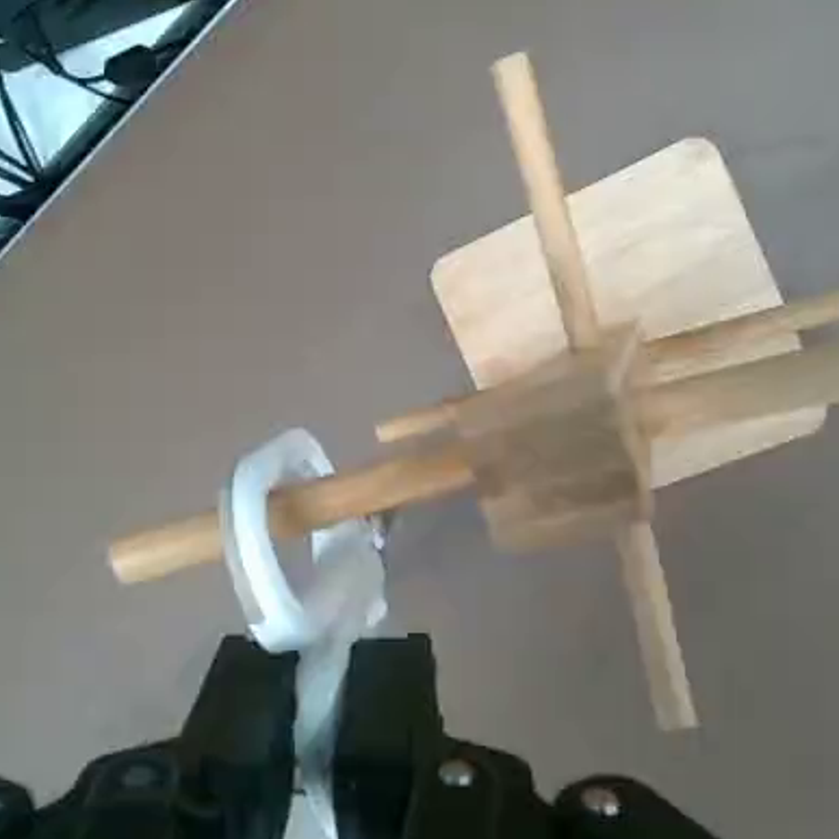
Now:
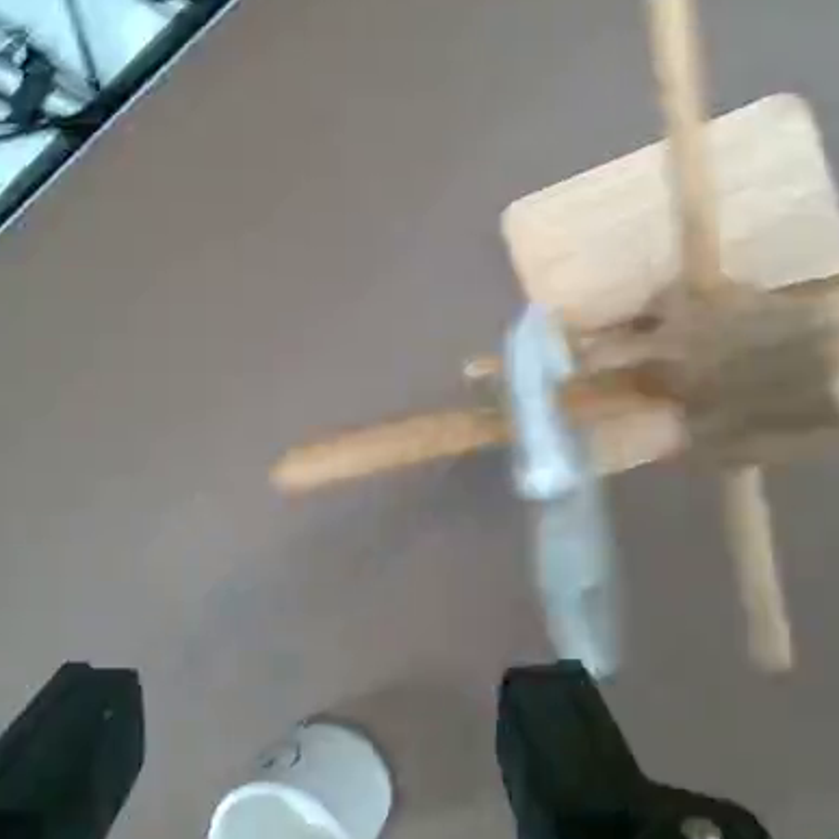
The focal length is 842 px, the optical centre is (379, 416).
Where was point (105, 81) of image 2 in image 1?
[41, 163]
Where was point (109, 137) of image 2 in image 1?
[49, 216]
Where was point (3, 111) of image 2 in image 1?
out of view
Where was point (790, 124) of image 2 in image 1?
[704, 168]
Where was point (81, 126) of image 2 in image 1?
[22, 207]
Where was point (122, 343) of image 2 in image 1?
[72, 417]
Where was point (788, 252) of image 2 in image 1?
[712, 293]
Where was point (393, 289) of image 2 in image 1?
[332, 350]
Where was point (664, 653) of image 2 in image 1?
[627, 702]
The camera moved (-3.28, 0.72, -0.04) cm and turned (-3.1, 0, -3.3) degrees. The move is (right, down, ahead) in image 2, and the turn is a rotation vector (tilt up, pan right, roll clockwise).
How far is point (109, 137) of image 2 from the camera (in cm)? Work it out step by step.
In image 1: (49, 216)
Lens distortion: small
Without the rotation = (49, 216) rotated by (3.1, 0, 3.3) degrees = (58, 148)
Parallax in x = 58 − 109 = -51 px
Pixels from centre = 58 − 379 = -321 px
Depth = (focal length × move right − pixels from centre × move ahead) ÷ parallax = (842 × (-3.28) − (-321) × (-0.04)) ÷ (-51) = (-2761.76 − 12.84) ÷ (-51) = -2774.6 ÷ (-51) = 54.4 cm
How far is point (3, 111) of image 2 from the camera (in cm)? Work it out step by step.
In image 1: out of view, so can't triangulate
Depth ≈ 56.4 cm
